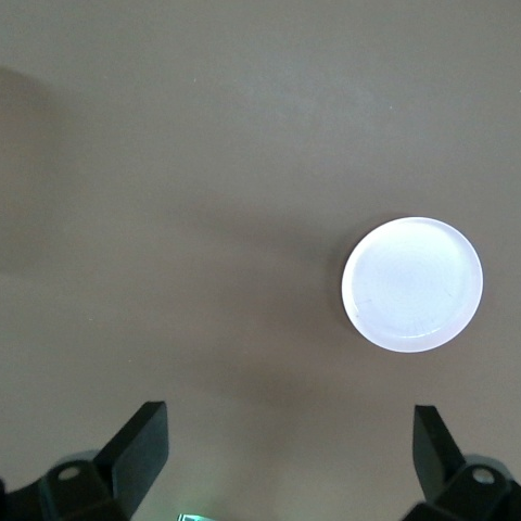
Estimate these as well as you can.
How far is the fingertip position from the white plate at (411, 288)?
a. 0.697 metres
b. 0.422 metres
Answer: b
